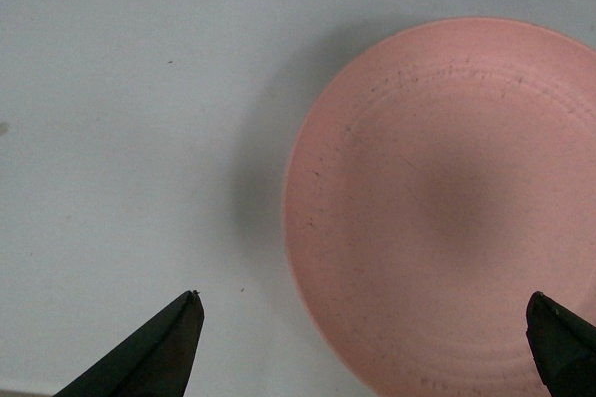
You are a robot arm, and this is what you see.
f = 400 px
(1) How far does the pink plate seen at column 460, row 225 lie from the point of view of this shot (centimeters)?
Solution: approx. 23.2 centimetres
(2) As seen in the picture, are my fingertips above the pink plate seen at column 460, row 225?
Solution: no
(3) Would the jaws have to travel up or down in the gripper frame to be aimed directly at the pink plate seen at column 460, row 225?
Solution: down
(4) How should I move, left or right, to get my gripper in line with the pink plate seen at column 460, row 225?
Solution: right
